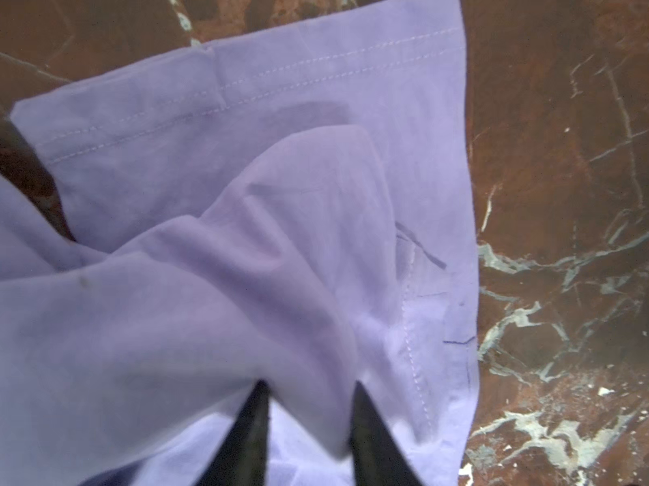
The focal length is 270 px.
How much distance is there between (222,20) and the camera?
10.3 centimetres

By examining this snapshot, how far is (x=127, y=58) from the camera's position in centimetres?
10.2

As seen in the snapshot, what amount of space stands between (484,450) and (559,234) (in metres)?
0.119

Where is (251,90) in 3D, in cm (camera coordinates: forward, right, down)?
(10.9, -3.0, -5.8)

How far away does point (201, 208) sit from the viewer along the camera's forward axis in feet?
0.379

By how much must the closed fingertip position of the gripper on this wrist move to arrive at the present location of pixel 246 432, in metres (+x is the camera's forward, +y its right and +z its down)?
(-0.024, -0.014, -0.005)

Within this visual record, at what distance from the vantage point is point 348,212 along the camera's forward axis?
0.102 metres

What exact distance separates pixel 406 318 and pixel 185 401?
0.319 ft

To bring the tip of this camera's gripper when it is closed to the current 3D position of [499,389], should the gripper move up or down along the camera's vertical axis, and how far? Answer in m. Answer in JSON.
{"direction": "down", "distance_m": 0.024}

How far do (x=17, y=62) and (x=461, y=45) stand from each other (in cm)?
17.6

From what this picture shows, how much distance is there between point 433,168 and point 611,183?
88mm

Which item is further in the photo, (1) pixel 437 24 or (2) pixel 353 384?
(1) pixel 437 24

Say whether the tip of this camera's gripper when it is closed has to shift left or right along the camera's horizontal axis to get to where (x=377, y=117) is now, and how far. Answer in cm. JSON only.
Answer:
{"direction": "right", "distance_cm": 2.8}

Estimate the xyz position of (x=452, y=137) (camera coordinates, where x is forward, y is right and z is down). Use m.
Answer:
(0.122, 0.055, -0.043)

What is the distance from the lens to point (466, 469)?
6.47 inches

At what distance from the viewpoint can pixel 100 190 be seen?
0.110 m

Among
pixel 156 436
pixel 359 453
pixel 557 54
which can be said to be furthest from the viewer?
pixel 557 54

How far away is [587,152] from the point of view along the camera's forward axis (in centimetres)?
13.2

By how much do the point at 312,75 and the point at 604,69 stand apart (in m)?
0.127

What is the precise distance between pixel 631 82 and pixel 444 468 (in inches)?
7.86

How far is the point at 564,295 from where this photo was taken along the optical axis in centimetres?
14.7

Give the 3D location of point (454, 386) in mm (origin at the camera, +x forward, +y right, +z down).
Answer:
(147, 67, 70)

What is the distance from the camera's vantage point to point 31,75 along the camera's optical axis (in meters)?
0.099

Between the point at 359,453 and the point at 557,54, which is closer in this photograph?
the point at 359,453

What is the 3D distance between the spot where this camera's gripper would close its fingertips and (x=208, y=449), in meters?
0.060

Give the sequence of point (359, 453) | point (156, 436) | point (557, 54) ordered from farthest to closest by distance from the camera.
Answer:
point (557, 54)
point (156, 436)
point (359, 453)

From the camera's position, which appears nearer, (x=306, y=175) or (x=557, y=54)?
(x=306, y=175)
